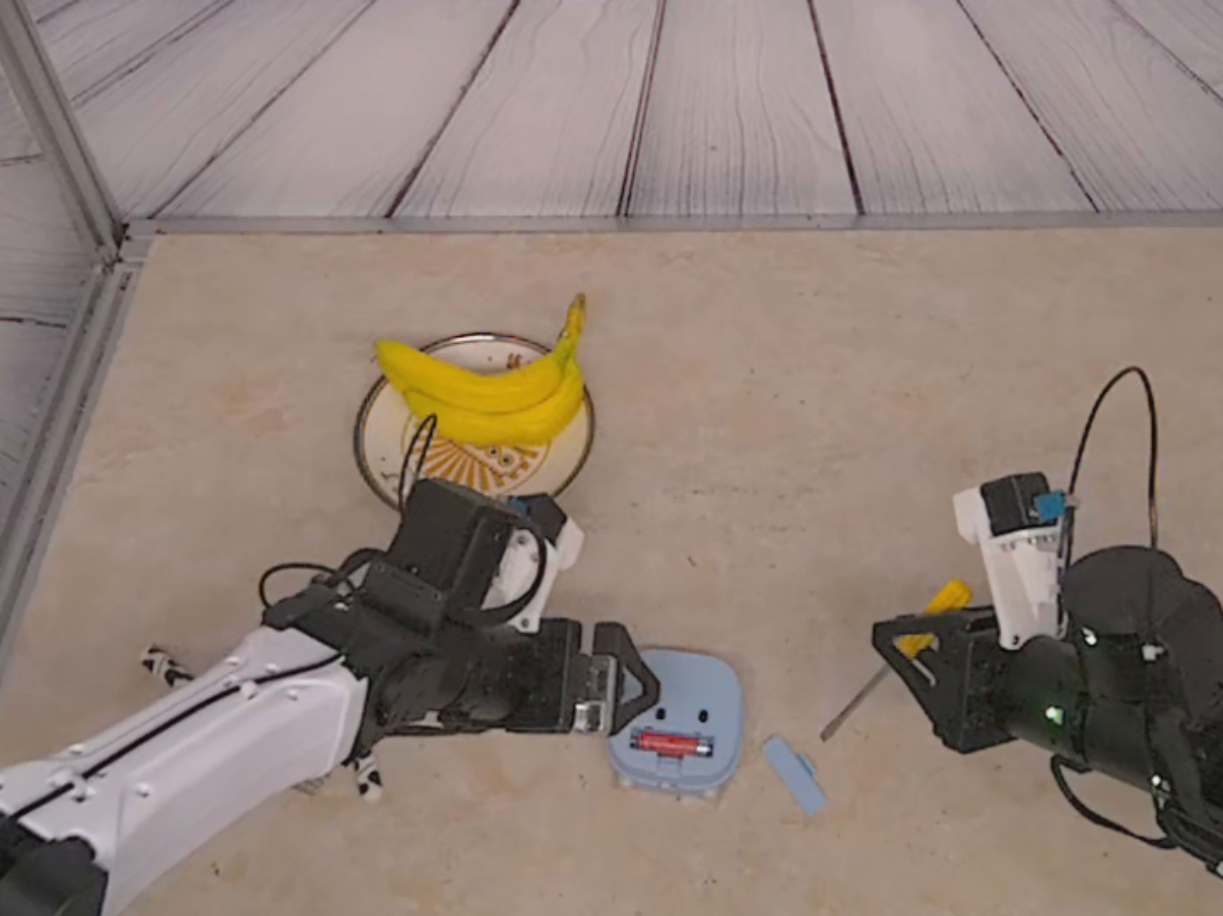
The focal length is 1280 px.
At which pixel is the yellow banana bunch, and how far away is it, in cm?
(511, 406), 104.1 cm
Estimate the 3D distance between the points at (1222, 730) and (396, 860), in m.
0.535
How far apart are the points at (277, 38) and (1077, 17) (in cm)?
69.7
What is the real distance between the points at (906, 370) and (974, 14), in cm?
31.3
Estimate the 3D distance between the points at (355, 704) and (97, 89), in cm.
75.9
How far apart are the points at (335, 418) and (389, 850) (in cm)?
37.0
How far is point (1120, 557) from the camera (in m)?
0.624
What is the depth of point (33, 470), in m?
1.115
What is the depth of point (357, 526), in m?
1.026
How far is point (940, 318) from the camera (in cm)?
116.7
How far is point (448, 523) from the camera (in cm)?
69.5
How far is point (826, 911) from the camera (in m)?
0.834
